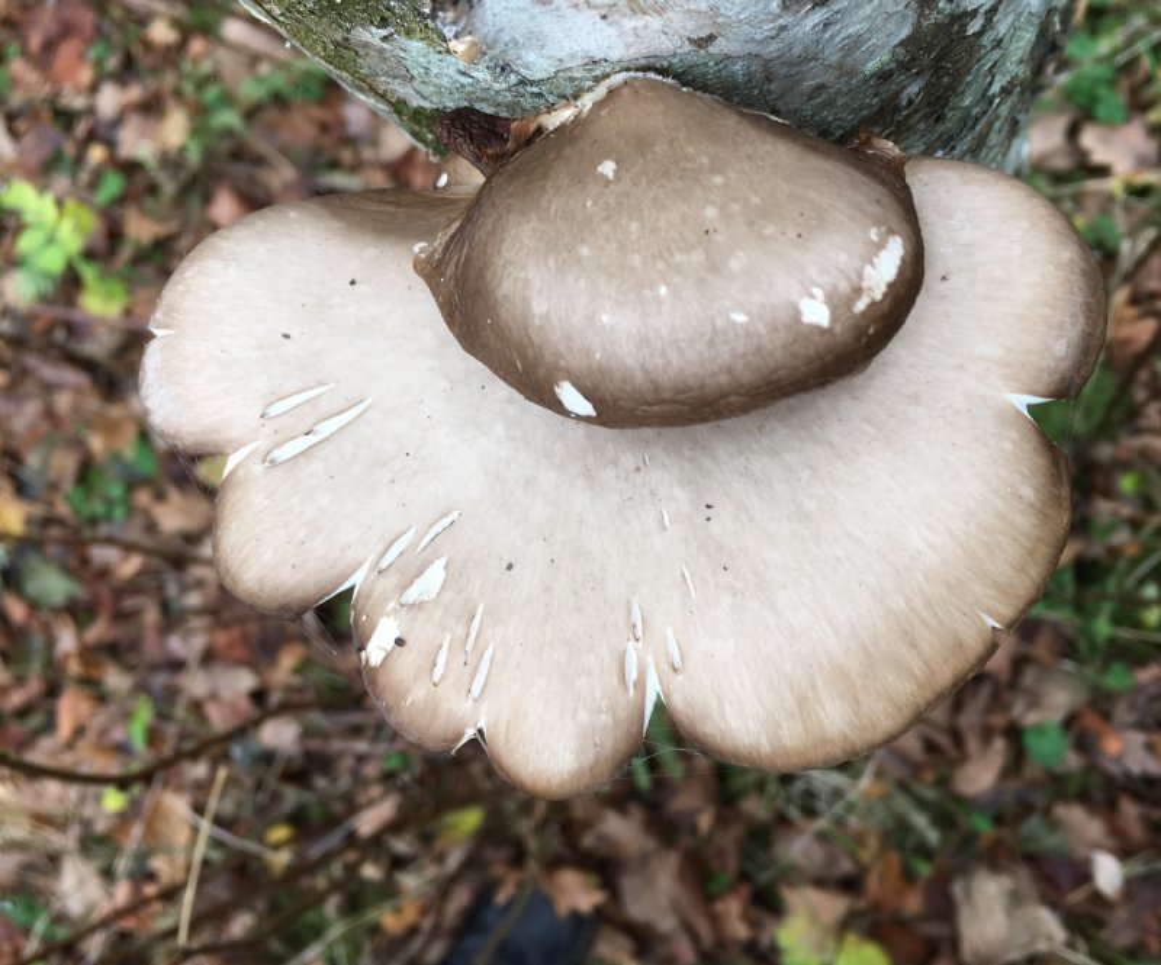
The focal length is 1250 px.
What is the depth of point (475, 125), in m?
0.371
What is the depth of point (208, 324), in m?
0.402
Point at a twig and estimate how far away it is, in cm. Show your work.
Position in the image: (199, 856)
Edges: (177, 946), (221, 765)
Size in pixels = √((221 - 177)² + (946 - 765)²) = 186 px
Physical size ≈ 10.0 cm
Depth = focal length × physical size / size in pixels = 1250 × 10.0 / 186 = 67.2 cm
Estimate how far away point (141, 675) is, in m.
0.795
